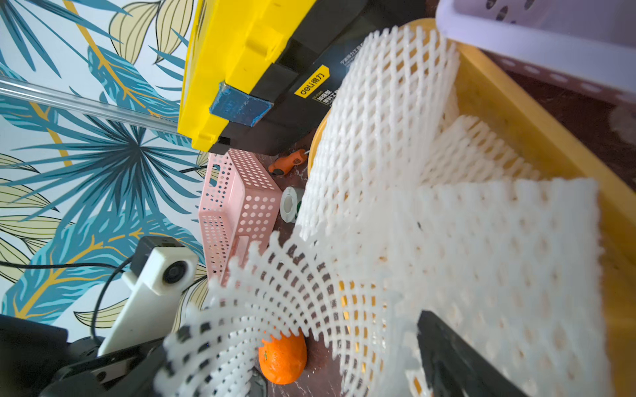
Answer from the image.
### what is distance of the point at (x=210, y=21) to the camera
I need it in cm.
17.5 centimetres.

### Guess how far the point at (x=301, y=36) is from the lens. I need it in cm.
Around 16.9 centimetres.

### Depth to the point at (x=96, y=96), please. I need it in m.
Looks like 0.637 metres.

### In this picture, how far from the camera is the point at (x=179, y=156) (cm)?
78.5 centimetres.

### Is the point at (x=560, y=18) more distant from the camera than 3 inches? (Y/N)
Y

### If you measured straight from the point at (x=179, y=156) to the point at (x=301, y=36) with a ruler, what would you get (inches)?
It comes to 30.3 inches.

